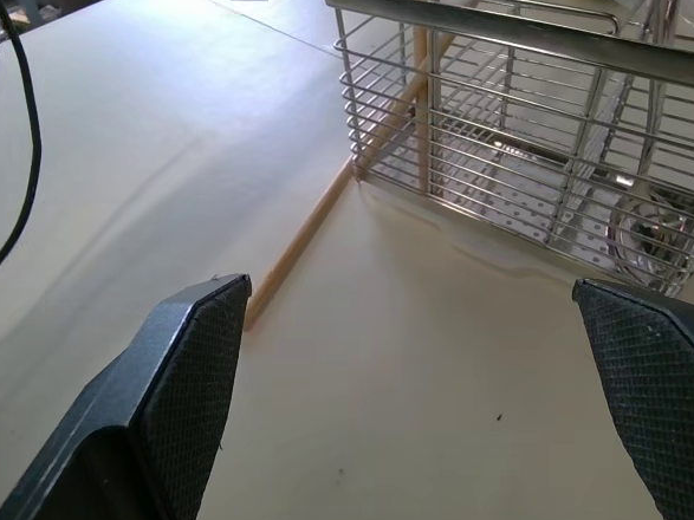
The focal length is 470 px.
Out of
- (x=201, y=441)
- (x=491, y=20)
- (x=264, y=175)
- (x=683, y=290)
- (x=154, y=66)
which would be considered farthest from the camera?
(x=154, y=66)

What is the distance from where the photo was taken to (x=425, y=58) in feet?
0.897

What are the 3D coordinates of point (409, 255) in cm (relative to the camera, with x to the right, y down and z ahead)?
(3.9, -0.3, 29.1)

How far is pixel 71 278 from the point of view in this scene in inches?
12.33

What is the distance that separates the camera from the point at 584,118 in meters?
0.202

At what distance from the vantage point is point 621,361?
0.085 m

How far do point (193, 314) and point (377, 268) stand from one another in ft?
0.714

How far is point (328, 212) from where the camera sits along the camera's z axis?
325mm

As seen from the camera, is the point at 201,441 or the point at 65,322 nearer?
the point at 201,441

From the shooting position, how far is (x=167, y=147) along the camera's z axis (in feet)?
1.310

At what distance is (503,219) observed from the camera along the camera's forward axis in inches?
11.75

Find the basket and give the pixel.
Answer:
(526, 117)

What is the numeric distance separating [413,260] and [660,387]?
0.710 ft

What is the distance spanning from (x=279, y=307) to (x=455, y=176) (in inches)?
6.01

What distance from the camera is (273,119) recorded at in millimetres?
408

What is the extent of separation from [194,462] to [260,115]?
1.262ft

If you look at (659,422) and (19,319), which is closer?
(659,422)

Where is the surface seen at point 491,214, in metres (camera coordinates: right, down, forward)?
(0.094, -0.030, 0.304)
